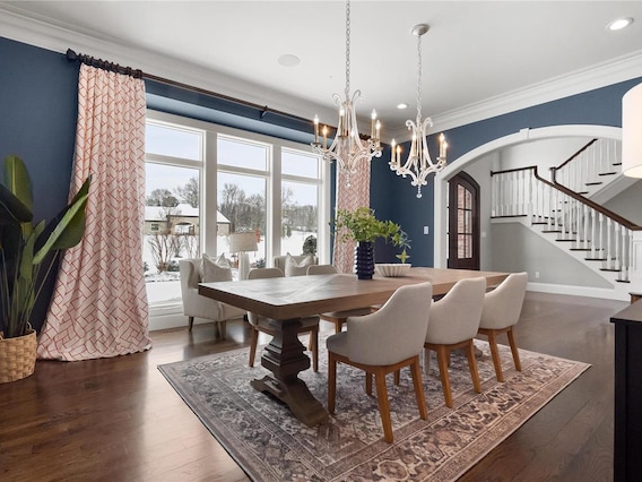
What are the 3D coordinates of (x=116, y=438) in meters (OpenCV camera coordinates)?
(-1.12, 1.08, 1.92)

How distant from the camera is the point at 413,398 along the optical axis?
2377 mm

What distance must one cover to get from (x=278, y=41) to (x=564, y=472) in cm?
396

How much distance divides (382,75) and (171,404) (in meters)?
4.04

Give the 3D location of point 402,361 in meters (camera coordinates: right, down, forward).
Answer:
(0.47, 0.69, 2.00)

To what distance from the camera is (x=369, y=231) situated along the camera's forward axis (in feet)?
9.45

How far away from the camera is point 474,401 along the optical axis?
2338mm

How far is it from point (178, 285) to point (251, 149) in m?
2.22

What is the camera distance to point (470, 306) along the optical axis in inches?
90.1

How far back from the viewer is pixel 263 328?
2.74 metres

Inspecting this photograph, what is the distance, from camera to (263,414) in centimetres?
217

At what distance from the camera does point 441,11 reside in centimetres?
303

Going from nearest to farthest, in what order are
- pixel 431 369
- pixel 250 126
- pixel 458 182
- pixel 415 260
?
pixel 431 369
pixel 250 126
pixel 415 260
pixel 458 182

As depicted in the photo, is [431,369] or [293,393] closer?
[293,393]

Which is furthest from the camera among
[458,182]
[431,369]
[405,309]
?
[458,182]

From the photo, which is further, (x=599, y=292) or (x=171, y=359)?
(x=599, y=292)

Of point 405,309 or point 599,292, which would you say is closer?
point 405,309

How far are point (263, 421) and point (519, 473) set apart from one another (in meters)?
1.35

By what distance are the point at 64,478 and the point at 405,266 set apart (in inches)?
103

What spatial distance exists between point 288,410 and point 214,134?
150 inches

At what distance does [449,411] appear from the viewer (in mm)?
2196

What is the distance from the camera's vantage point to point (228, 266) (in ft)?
14.9

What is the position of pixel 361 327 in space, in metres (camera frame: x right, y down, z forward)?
(0.22, 0.47, 1.90)
